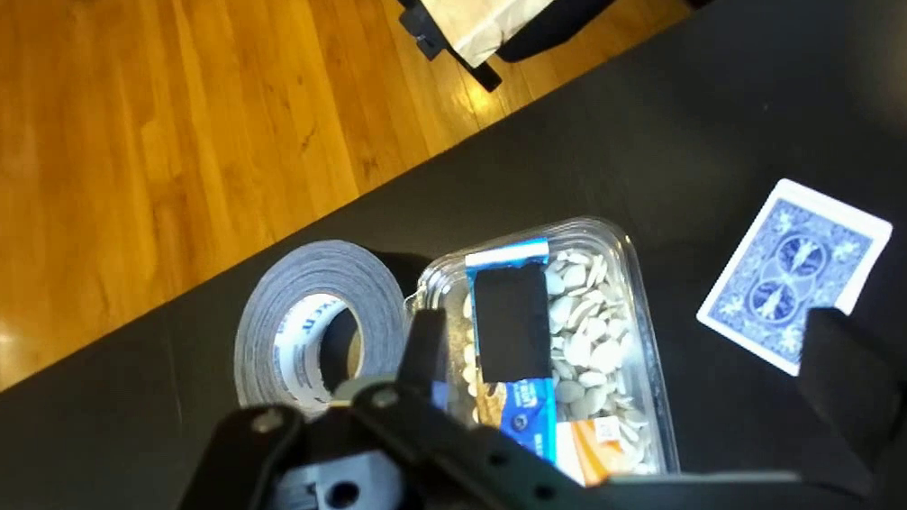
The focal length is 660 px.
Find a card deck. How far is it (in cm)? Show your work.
Location: (791, 276)
Edges: (750, 351), (841, 201)
Size in pixels = √((841 - 750)² + (351 - 201)²) = 175 px
Physical size ≈ 10.0 cm
Distance from the camera = focal length · physical size / size in pixels = 660 · 10.0 / 175 = 37.7 cm
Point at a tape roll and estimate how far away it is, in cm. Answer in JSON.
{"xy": [320, 321], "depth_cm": 51.9}
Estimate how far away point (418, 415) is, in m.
0.112
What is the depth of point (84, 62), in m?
2.456
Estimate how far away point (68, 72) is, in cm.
249.9
